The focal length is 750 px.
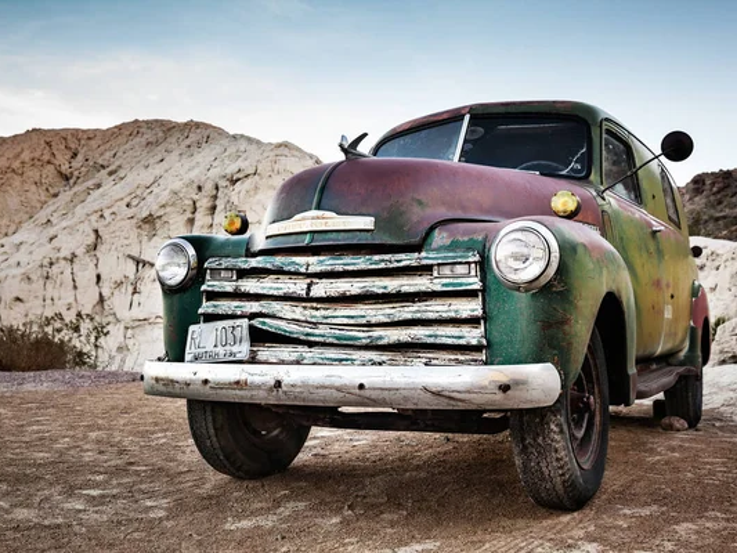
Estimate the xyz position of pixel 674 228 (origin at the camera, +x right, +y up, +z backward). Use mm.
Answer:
(2318, 362, -5706)

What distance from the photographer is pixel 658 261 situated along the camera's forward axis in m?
4.81

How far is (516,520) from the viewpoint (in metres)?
3.04

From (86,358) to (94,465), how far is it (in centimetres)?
1302

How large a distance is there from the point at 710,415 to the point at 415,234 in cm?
493

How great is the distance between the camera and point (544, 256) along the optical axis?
8.96 feet

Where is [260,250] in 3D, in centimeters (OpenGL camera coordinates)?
(-48, 11, -331)

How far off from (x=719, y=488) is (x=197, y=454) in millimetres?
3010

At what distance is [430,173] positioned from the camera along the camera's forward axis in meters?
3.20

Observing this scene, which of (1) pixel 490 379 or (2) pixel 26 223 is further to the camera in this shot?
(2) pixel 26 223

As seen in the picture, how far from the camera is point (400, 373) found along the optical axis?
2657 mm

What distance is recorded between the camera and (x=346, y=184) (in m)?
3.22

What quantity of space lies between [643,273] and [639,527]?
1876 millimetres

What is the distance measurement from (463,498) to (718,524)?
106cm

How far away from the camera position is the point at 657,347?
4693 millimetres

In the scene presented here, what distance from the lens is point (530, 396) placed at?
8.49 feet

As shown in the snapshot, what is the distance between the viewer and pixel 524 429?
9.49 feet

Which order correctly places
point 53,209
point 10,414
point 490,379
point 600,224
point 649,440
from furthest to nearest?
point 53,209 > point 10,414 > point 649,440 > point 600,224 > point 490,379

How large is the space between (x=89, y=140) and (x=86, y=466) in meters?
25.5

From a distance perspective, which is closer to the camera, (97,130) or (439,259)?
(439,259)

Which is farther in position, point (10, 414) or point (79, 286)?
point (79, 286)

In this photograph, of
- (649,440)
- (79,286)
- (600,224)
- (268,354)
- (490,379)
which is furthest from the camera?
(79,286)

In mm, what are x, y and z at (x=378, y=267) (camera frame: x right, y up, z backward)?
(38, 36, -2958)
